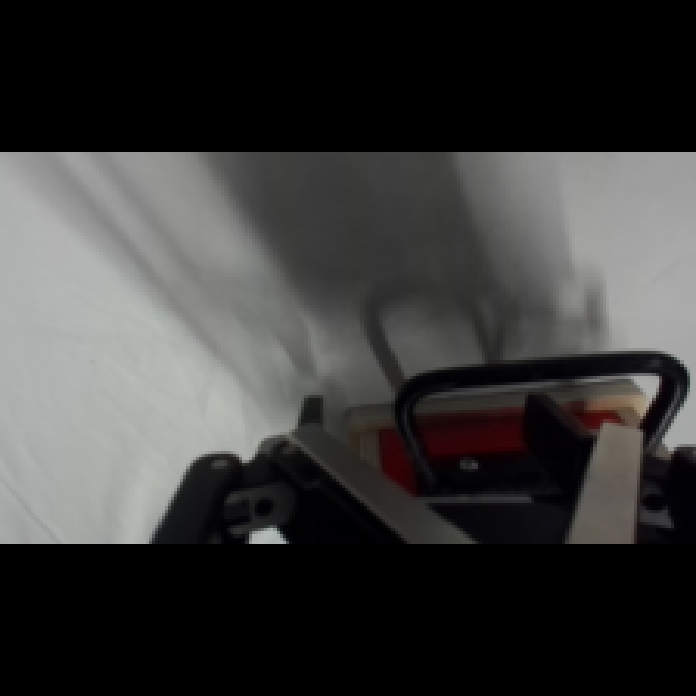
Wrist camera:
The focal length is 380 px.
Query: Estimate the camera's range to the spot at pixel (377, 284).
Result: 15.9 cm
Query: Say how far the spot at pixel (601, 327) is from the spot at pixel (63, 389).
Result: 26.1 cm
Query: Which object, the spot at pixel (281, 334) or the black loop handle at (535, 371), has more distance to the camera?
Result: The spot at pixel (281, 334)
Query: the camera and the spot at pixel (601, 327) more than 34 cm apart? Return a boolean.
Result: False
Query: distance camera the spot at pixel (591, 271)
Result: 15.7 cm
